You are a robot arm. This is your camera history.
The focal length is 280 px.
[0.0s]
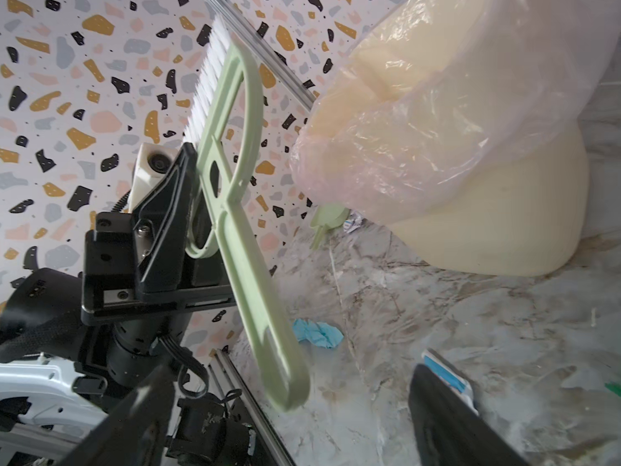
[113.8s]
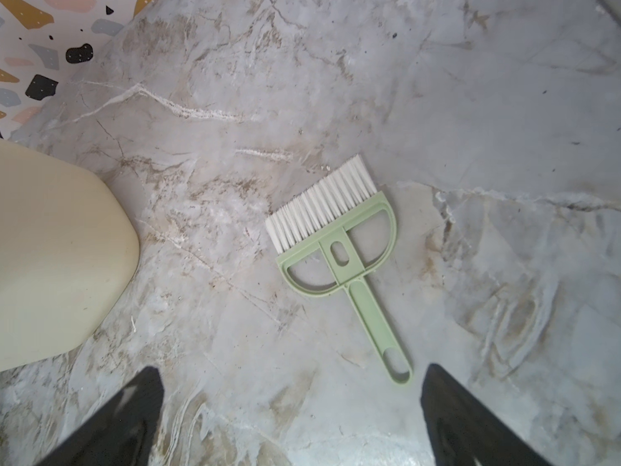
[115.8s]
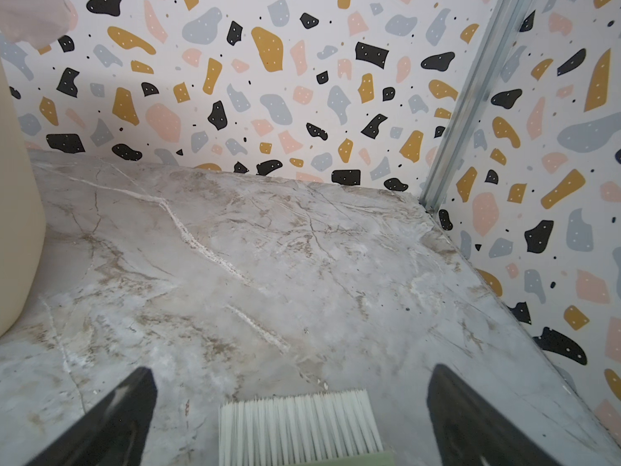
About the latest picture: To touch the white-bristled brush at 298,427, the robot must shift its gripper 0.6 cm to the right, 11.3 cm down and 4.8 cm forward.
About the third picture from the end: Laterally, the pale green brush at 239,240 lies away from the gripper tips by 1.9 cm to the left.
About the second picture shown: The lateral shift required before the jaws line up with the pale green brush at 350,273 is 5.2 cm to the right.
